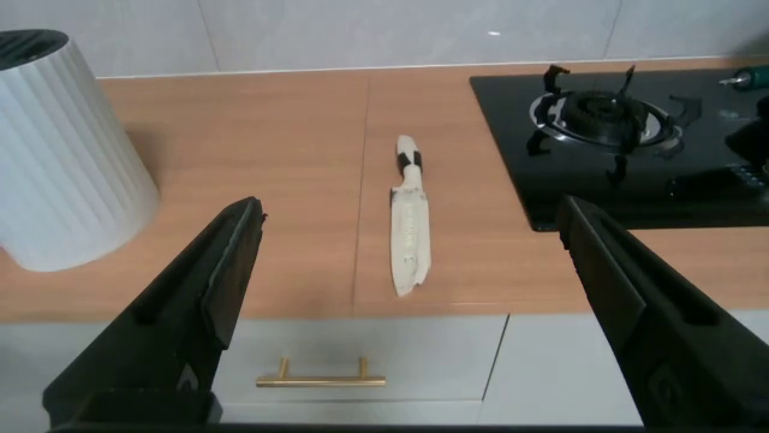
* **the knife at x=410, y=259 width, estimated:** 36 mm
* **the knife at x=410, y=259 z distance from camera:** 353 mm
